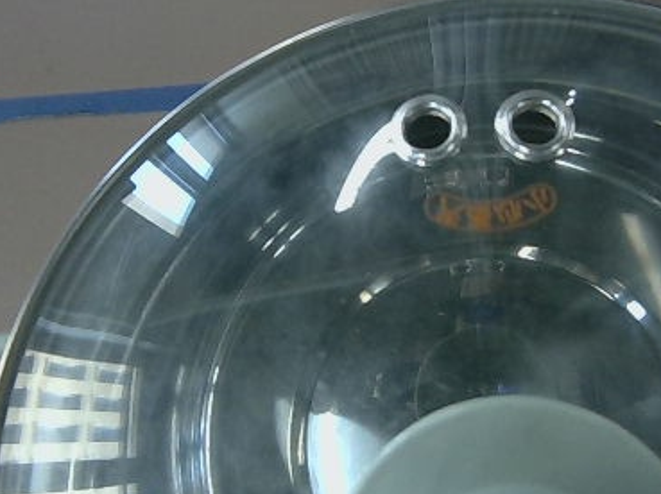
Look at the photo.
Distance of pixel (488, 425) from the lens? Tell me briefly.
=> Roughly 5.6 inches.
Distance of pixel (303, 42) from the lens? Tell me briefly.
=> Its depth is about 7.3 inches.
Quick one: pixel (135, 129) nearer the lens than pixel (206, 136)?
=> No.
